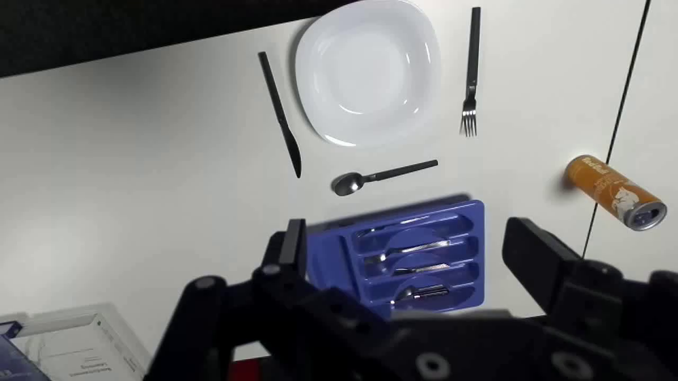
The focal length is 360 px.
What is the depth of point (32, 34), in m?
1.266
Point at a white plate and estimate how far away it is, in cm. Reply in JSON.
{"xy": [312, 63], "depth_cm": 54.3}
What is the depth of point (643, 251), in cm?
78.2
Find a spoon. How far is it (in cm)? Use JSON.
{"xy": [405, 170], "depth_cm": 65.5}
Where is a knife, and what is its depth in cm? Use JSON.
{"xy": [280, 113], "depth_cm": 59.6}
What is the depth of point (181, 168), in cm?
64.3
